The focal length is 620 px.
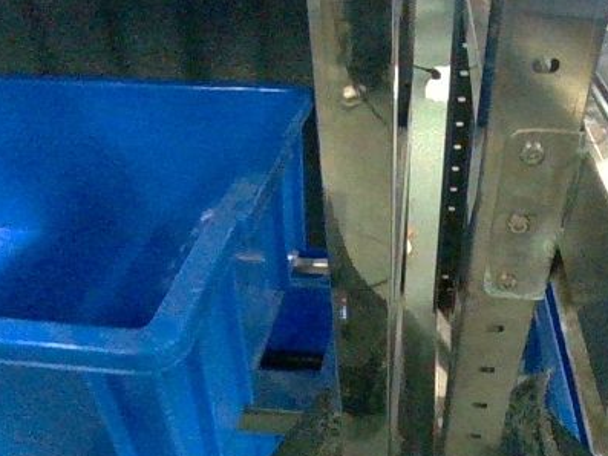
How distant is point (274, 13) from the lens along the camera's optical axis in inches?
21.18

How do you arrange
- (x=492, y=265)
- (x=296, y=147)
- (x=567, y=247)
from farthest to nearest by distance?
1. (x=296, y=147)
2. (x=492, y=265)
3. (x=567, y=247)

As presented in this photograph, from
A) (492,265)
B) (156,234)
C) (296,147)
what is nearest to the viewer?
(492,265)

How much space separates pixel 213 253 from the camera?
342mm

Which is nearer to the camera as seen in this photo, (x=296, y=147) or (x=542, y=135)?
(x=542, y=135)

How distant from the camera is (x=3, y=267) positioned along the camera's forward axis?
64.0 cm

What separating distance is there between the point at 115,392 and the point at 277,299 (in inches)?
9.27

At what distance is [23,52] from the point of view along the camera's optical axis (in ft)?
1.996

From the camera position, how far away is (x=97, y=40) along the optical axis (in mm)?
586

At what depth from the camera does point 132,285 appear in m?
0.601

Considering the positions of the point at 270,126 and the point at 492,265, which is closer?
the point at 492,265

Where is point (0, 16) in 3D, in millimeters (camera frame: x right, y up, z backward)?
(-270, 189, -596)

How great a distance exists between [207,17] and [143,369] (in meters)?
0.365

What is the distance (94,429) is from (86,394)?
0.097 ft

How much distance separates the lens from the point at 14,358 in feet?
0.952

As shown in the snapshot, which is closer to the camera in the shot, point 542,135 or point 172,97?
point 542,135

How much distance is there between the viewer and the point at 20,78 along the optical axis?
0.606 meters

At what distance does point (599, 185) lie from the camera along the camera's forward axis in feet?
0.942

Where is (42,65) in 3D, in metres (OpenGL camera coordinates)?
(-0.242, 0.151, -0.610)

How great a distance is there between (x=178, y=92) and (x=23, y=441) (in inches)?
12.95

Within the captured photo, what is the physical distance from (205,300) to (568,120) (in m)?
0.206

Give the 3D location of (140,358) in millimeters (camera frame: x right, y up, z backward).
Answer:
(-73, -59, -279)
